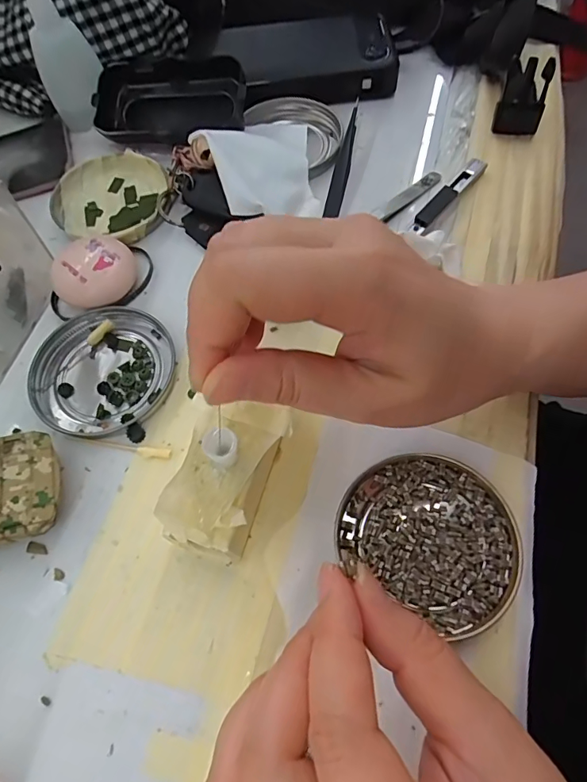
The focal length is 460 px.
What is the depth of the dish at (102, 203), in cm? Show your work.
Edge pixels: (51, 196), (163, 196)
Real size across the view: about 7.7 cm
Apparent size = 163 - 51 = 112 px
Distance = focal length * real size / apparent size = 460 * 7.7 / 112 = 31.6 cm
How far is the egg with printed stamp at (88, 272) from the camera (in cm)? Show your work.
Edge pixels: (50, 272), (137, 272)
Real size across the view: about 5.2 cm
Apparent size = 137 - 50 = 87 px
Distance = focal length * real size / apparent size = 460 * 5.2 / 87 = 27.5 cm
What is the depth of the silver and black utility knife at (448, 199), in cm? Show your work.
Edge pixels: (412, 230), (483, 161)
Real size across the view: about 6.3 cm
Apparent size = sqrt((483 - 412)^2 + (230 - 161)^2) = 99 px
Distance = focal length * real size / apparent size = 460 * 6.3 / 99 = 29.3 cm
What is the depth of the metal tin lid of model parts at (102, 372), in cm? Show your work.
Edge pixels: (28, 372), (175, 371)
Real size across the view: about 8.3 cm
Apparent size = sqrt((175 - 28)^2 + (372 - 371)^2) = 147 px
Distance = focal length * real size / apparent size = 460 * 8.3 / 147 = 26.0 cm
